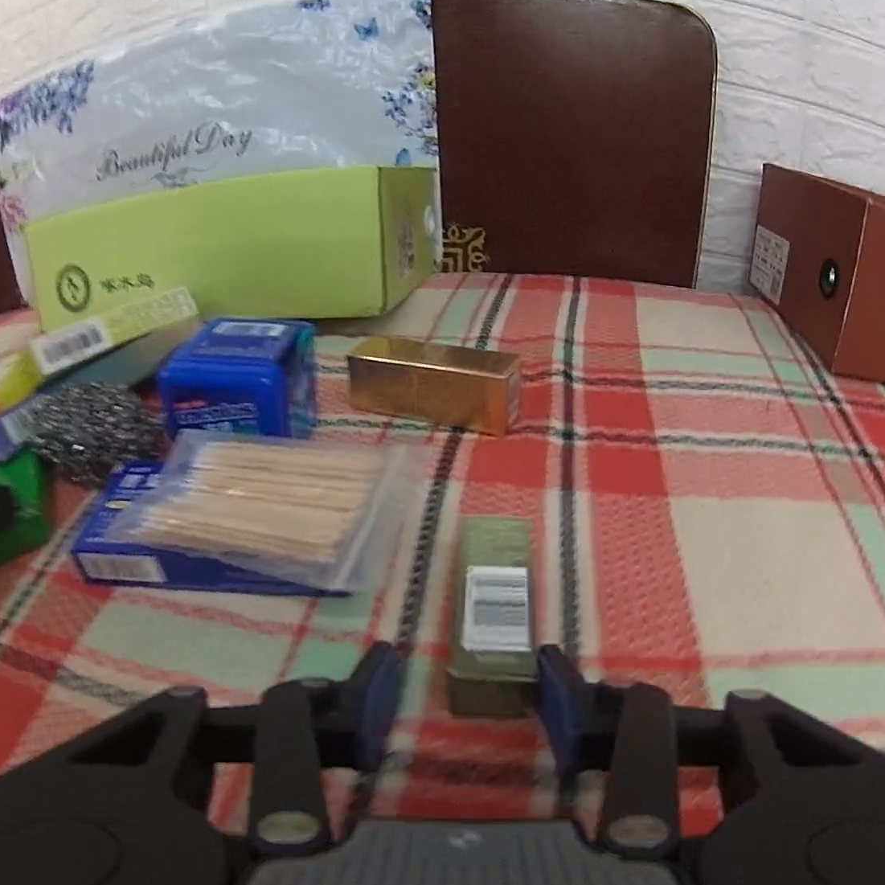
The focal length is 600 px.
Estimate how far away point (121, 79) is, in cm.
36.3
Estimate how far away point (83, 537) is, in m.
0.188
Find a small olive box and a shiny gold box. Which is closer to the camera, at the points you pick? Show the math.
Small olive box: at (493, 663), depth ≈ 13.5 cm
Shiny gold box: at (395, 376), depth ≈ 26.9 cm
Comparison: 13.5 < 26.9
Closer to the camera: small olive box
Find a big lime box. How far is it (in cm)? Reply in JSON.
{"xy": [310, 242], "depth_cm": 30.4}
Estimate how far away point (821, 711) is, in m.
0.149
